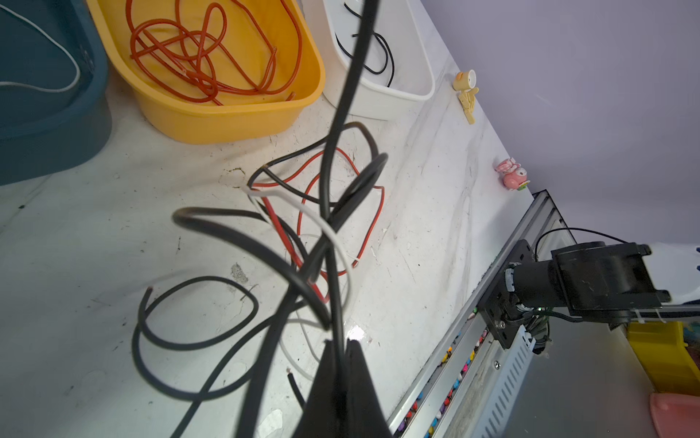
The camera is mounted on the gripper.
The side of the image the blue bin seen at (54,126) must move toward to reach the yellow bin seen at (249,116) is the right.
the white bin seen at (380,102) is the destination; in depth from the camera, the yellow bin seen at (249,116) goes farther
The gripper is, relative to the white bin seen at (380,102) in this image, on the left.
